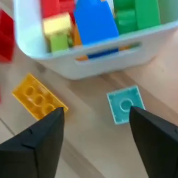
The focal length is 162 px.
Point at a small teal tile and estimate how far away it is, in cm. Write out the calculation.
Pixel: (125, 104)
Opposite edges: (110, 109), (142, 100)
Size in pixels = √((142 − 110)² + (109 − 100)²) = 33 px
Real size ≈ 3.3 cm
Distance = focal length × real size / size in pixels = 162 × 3.3 / 33 = 16.2 cm
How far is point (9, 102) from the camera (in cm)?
20.7
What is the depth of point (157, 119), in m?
0.084
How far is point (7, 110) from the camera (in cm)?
20.4
